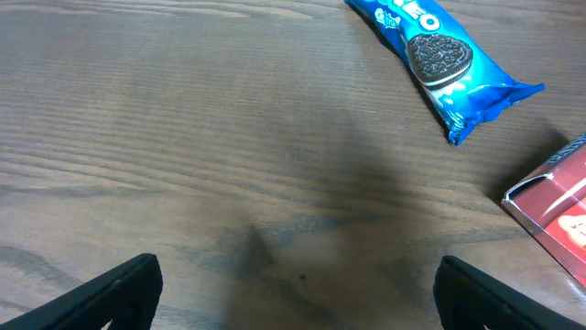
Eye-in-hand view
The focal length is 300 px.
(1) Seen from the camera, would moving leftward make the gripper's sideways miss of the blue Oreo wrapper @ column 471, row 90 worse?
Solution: yes
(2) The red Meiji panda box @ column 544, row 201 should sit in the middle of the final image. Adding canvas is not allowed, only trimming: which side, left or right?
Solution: left
